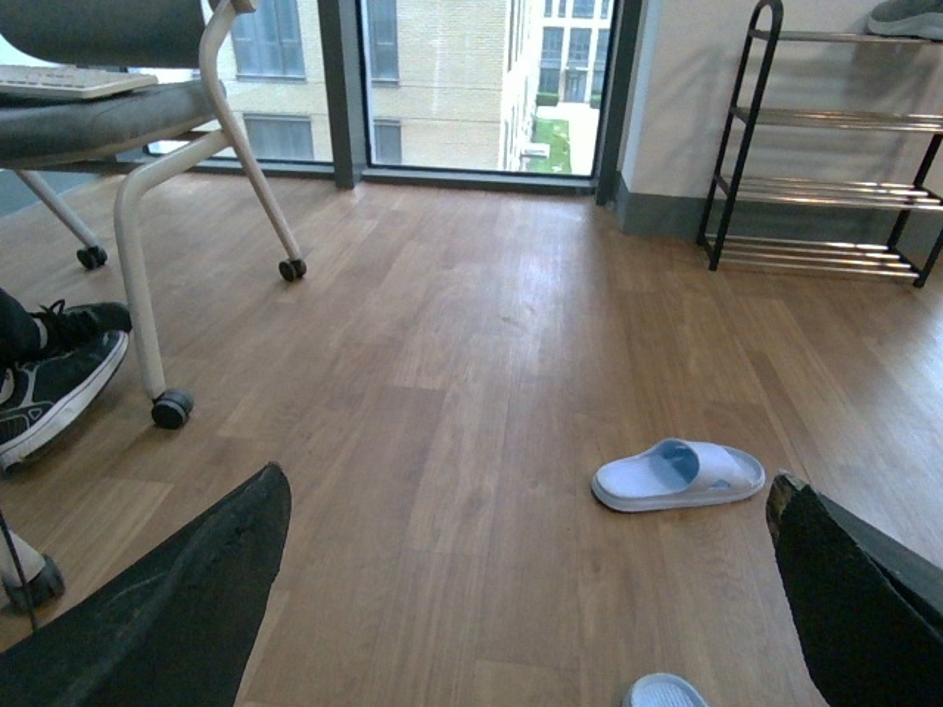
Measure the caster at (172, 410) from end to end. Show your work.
Real span ≈ 6.3 cm
Edge pixels: (172, 389), (172, 429)
Span in the image = 429 - 389 = 40 px
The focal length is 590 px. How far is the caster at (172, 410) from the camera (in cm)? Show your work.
Distance from the camera = focal length · real span / span in the image = 590 · 6.3 / 40 = 92.9 cm
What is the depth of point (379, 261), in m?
1.501
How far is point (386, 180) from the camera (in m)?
2.115
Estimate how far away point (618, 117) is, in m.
1.766
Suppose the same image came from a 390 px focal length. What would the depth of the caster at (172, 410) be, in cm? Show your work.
Distance from the camera = focal length · real span / span in the image = 390 · 6.3 / 40 = 61.4 cm
